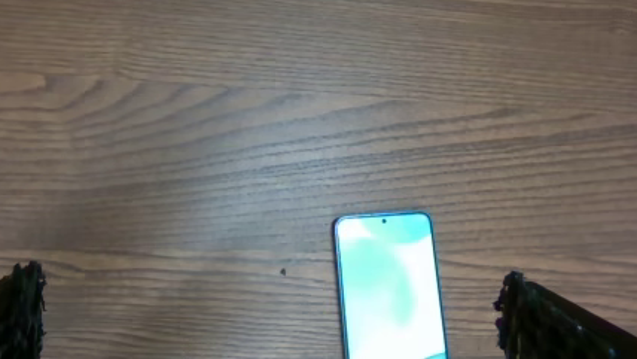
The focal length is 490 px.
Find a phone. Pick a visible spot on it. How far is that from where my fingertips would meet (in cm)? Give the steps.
Where the fingertips would meet: pixel (272, 302), depth ≈ 9.5 cm
Phone: pixel (389, 285), depth ≈ 34.7 cm
Forward = object depth − fingertip depth = 34.7 − 9.5 = 25.2 cm
Right of the fingertips ≈ 8.2 cm
Down from the fingertips ≈ 7.7 cm
Straight-line distance = √(forward² + right² + down²) = √(25.2² + 8.2² + 7.7²) = 27.6 cm
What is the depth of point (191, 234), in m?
0.34
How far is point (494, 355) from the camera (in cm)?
35.8
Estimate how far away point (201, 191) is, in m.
0.35
